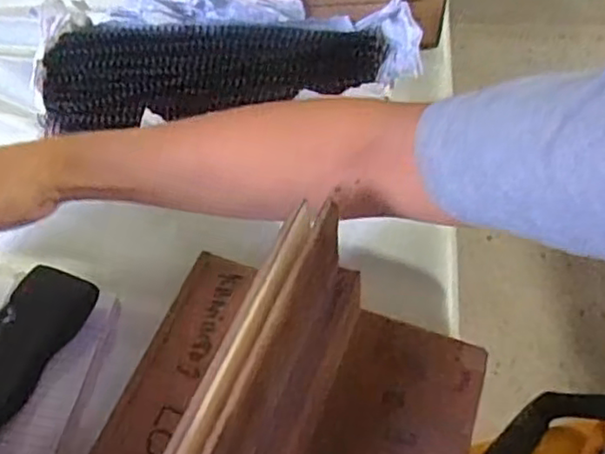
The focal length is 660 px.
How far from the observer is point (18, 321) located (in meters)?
0.436

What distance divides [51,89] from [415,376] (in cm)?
36.8

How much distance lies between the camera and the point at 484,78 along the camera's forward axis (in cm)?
175.0

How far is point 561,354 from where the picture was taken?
127.9 cm

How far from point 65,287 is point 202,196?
13.0 centimetres

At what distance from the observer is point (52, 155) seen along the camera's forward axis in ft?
1.211

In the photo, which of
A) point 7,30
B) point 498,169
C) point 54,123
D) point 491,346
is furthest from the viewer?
point 491,346

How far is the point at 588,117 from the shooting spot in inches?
10.85

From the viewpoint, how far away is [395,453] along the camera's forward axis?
37.4 cm

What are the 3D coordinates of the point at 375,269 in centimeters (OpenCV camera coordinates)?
(5.0, 2.9, 46.6)

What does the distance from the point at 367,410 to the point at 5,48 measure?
1.545 feet

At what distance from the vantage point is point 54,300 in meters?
0.441

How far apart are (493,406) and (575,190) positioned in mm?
978

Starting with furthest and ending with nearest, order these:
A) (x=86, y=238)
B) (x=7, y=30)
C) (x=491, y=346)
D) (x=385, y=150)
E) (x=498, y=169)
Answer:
(x=491, y=346) > (x=7, y=30) > (x=86, y=238) > (x=385, y=150) > (x=498, y=169)

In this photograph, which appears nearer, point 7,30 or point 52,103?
point 52,103

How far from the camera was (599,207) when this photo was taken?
29.1 centimetres

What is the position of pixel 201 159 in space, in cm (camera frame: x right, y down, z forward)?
(-5.9, -3.9, 37.6)

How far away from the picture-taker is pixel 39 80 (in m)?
0.531

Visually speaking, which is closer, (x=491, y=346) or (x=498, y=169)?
(x=498, y=169)

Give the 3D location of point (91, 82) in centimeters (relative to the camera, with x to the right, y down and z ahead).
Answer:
(-17.6, -12.1, 53.6)

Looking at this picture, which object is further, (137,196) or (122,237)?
(122,237)

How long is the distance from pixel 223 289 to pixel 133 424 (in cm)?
10.1

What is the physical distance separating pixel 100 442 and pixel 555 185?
28.8 centimetres
